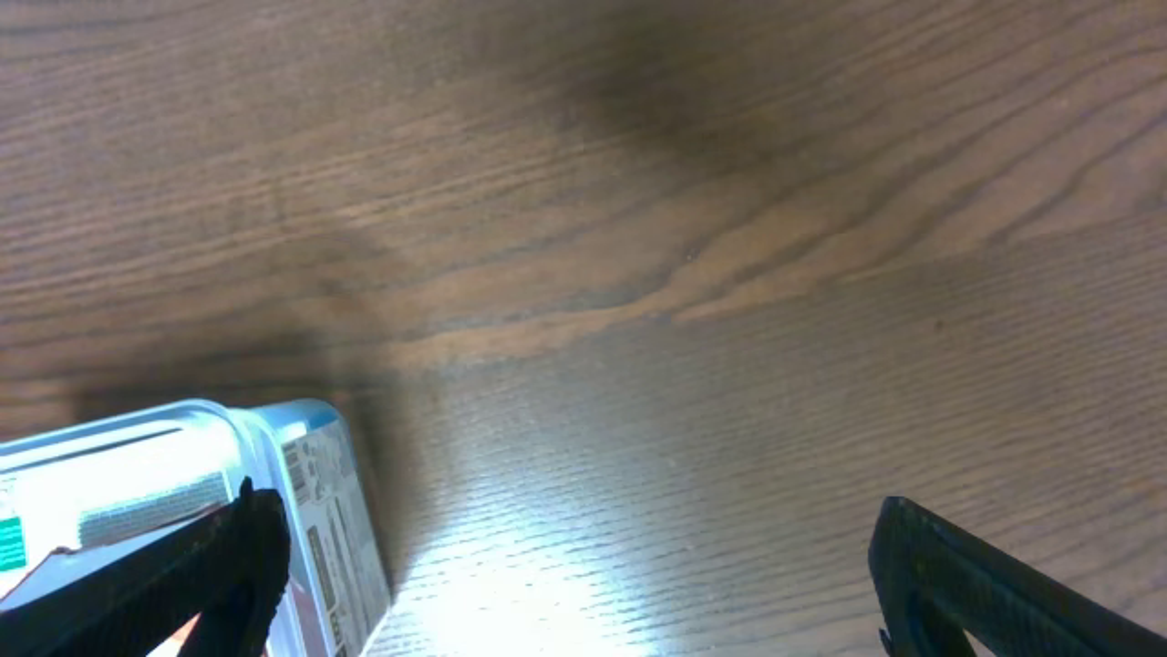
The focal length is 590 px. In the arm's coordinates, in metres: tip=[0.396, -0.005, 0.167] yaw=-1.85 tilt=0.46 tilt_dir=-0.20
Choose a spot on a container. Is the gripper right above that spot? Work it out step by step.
Container: at (103, 480)
Where the gripper would land: (596, 415)
Gap right in the image ≈ -0.183 m
Gap up in the image ≈ -0.019 m
Image right, in the arm's axes = (cos(yaw), sin(yaw)) = (cos(-1.85), sin(-1.85)) = (-0.276, -0.961)
Image up, in the arm's axes = (-sin(yaw), cos(yaw)) = (0.961, -0.276)
Move = gap right · image right + gap up · image up = -0.183 · (-0.276, -0.961) + (-0.019) · (0.961, -0.276) = (0.032, 0.181) m
Target = tip + move = (0.396, -0.005) + (0.032, 0.181) = (0.428, 0.176) m
Length of the move = √(0.032² + 0.181²) = 0.184 m
Lined up (within 0.02 m)? 0.184 ≥ 0.02, so no
